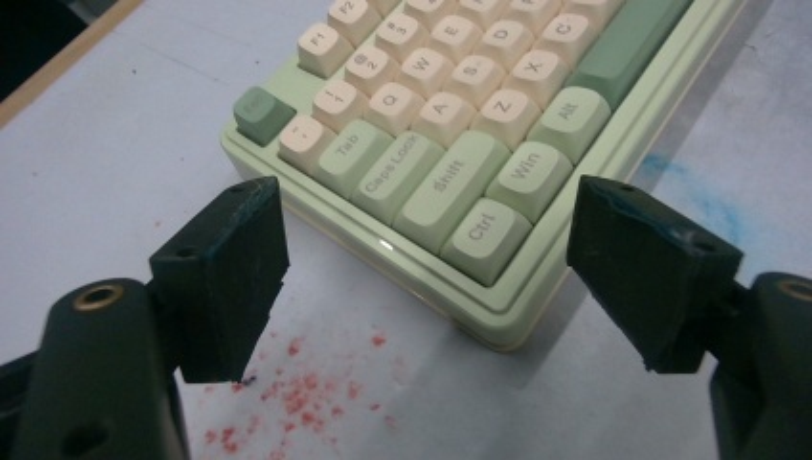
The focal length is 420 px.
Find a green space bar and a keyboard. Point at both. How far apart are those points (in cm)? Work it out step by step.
Green space bar: pixel (613, 64), depth ≈ 13.0 cm
Keyboard: pixel (437, 112), depth ≈ 14.0 cm
Difference across the image ≈ 5.6 cm
Depth difference = 14.0 − 13.0 = 1.0 cm
Distance = √(difference across the image² + depth difference²) = √(5.6² + 1.0²) = 5.7 cm
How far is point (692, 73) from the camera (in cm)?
14.1
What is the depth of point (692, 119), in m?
0.144
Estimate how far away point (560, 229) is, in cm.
11.9
